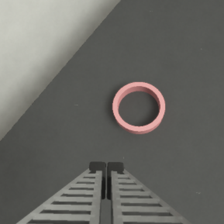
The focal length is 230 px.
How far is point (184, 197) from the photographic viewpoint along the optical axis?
1.259ft

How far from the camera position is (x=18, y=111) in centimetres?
75.6

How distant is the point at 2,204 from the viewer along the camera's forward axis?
410 millimetres

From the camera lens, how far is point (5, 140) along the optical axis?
0.45m

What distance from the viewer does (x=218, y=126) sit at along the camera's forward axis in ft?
1.35
